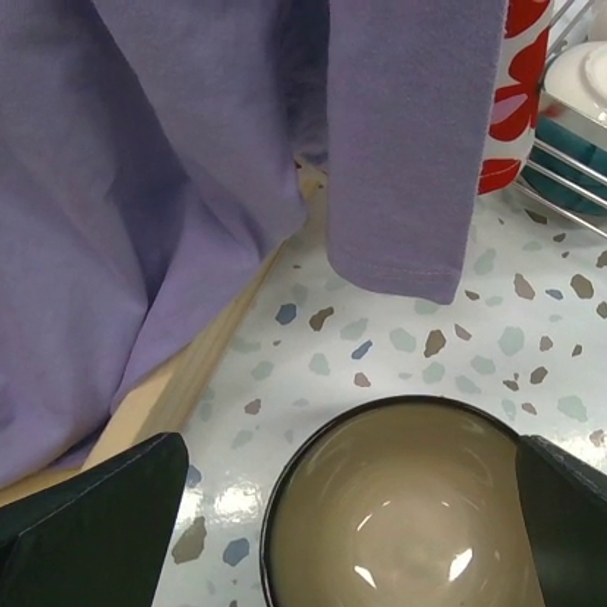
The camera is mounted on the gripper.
### After flipping this image so left swaps with right, is the cream bowl at pixel 403,594 on the right or left?
left

### A person stands in front of the camera, facing it. Which of their hands, left or right, is farther from the cream bowl at pixel 403,594?
right

